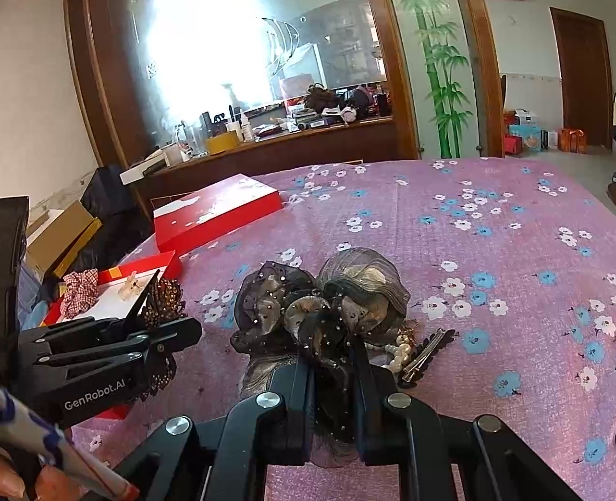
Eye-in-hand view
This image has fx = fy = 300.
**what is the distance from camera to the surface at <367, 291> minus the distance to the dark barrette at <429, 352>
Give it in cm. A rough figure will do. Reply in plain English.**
-7 cm, approximately.

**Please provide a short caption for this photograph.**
Robot gripper above hair accessories on floral fabric

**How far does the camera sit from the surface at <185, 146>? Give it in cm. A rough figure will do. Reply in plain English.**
About 96 cm.

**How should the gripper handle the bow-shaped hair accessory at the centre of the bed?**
It should be grasped gently so that the delicate fabric is not crushed or snagged.

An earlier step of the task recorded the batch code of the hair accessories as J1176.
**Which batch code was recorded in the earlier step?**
Batch code J1176

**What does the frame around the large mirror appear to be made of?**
The frame appears to be made of brown wood.

